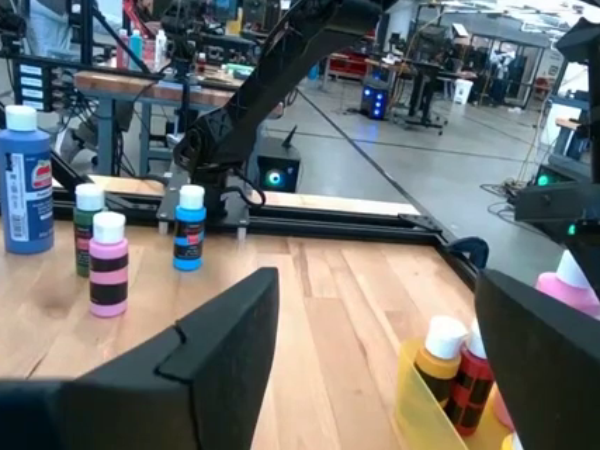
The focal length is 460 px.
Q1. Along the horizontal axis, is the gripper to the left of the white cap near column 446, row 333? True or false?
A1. true

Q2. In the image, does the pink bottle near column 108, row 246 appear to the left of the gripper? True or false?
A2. true

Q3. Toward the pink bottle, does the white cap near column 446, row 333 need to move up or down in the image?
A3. up

